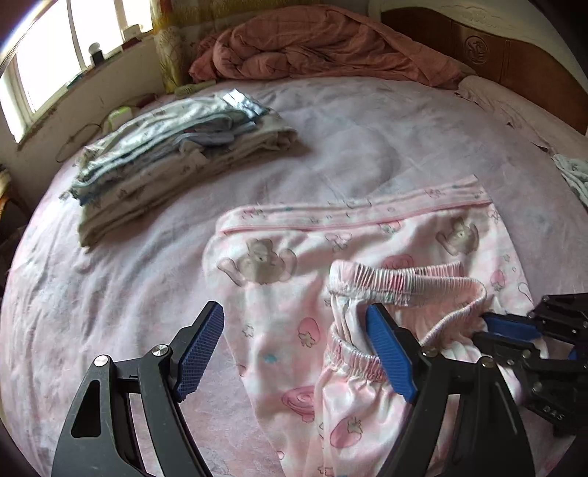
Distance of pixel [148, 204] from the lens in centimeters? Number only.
25.2
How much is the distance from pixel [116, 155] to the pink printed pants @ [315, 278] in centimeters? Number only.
31.5
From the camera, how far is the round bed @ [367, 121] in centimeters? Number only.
34.2
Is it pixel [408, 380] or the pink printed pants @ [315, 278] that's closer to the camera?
pixel [408, 380]
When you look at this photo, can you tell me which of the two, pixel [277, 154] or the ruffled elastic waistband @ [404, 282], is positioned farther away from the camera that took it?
pixel [277, 154]
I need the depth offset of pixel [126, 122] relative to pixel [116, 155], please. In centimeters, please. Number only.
37.5
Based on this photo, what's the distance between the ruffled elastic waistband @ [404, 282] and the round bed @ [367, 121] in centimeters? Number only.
33.6
